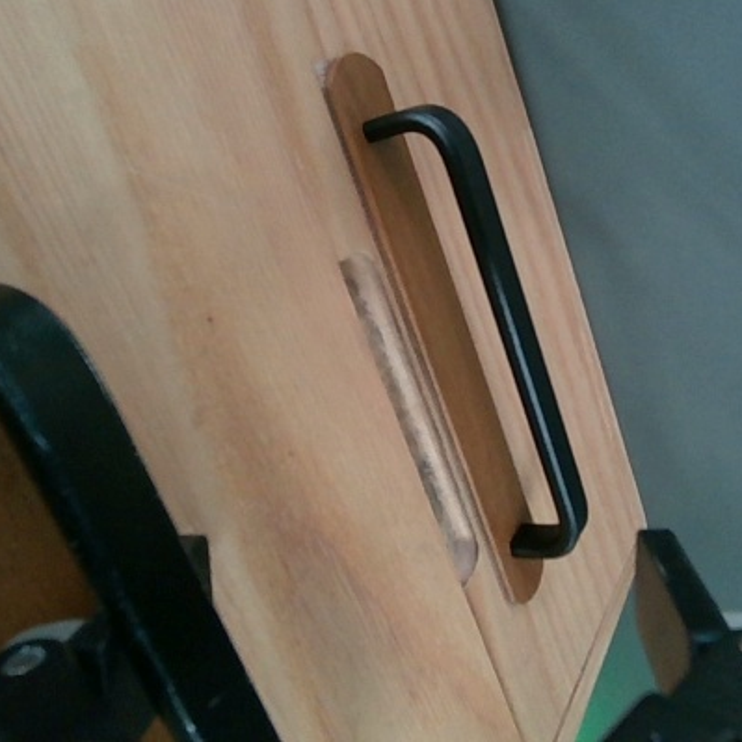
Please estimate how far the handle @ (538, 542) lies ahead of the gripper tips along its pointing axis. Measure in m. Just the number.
0.108
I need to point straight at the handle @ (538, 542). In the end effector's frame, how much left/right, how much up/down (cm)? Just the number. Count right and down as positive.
[3.7, 5.3]
